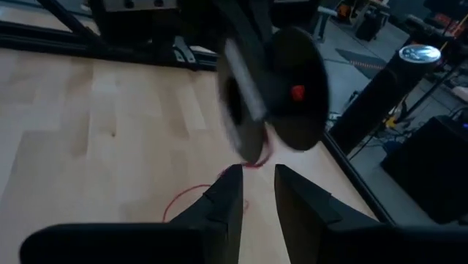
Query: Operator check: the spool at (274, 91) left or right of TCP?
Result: Right, I think.
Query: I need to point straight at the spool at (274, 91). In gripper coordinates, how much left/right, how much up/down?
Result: The gripper should go 1.0 cm right and 3.1 cm up.
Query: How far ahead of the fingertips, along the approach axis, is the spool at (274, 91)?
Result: Looks like 3.3 cm.
